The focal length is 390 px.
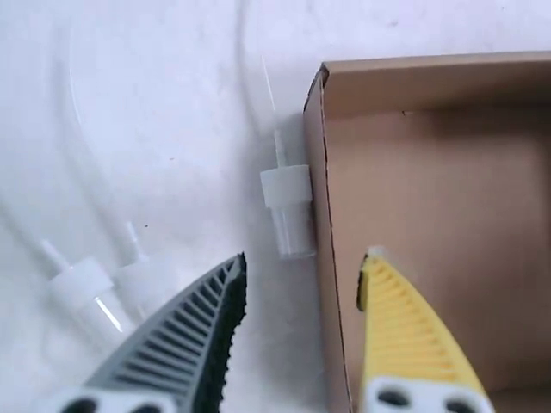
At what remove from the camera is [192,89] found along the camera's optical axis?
0.636 feet

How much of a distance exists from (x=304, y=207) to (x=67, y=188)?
4.41 inches

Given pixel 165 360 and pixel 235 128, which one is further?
pixel 235 128

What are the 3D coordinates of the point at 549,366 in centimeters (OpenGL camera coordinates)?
(13.8, -8.0, -19.6)

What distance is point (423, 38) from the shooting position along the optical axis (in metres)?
0.21

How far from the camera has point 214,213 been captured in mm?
189

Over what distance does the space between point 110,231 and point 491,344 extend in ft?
0.64

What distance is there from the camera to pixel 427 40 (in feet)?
0.68

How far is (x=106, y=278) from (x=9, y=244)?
5.0 cm

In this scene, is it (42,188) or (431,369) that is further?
(42,188)

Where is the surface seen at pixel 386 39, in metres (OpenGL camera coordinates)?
(0.057, 0.089, -0.205)

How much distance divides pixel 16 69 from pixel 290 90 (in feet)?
0.44

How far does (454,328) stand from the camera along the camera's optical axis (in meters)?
0.19

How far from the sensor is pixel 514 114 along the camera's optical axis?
0.678ft

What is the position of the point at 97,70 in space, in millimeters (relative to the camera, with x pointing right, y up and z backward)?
(-88, 67, -191)

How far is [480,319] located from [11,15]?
27.7 centimetres

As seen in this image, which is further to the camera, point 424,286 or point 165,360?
point 424,286

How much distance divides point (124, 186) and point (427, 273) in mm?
155

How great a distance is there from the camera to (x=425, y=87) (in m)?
0.16

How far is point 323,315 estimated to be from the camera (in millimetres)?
180

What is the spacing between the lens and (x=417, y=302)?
107mm
